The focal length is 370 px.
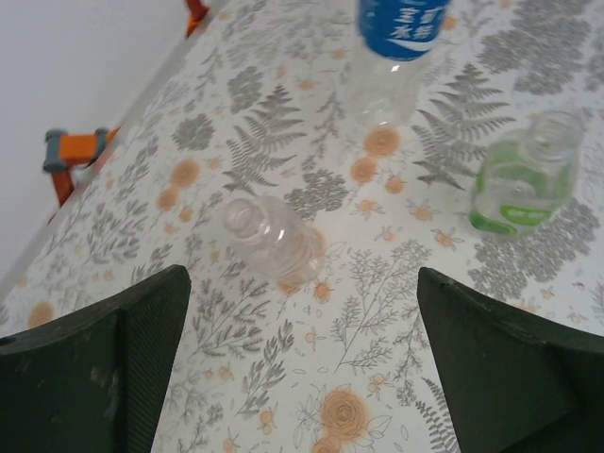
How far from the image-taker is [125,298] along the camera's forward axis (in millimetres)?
106

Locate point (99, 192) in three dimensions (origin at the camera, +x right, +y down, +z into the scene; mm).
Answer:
(-277, -49, 512)

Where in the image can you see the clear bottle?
(269,247)

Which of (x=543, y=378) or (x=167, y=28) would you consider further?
(x=167, y=28)

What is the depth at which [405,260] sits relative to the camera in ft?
1.24

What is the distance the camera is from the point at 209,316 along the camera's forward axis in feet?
1.37

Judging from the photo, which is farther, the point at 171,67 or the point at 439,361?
the point at 171,67

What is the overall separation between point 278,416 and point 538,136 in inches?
12.95

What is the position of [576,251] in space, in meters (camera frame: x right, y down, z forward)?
(0.259, 0.023, 0.341)

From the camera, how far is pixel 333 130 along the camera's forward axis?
0.45 meters

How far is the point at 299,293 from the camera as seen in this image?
0.40 meters

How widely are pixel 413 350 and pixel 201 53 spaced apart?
0.49m

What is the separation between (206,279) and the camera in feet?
1.41

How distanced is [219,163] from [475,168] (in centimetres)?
30.1

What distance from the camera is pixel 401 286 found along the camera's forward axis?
1.222 ft

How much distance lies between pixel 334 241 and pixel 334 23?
0.30 meters

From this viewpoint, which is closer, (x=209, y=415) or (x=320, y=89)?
(x=209, y=415)

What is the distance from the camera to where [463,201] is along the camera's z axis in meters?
0.38
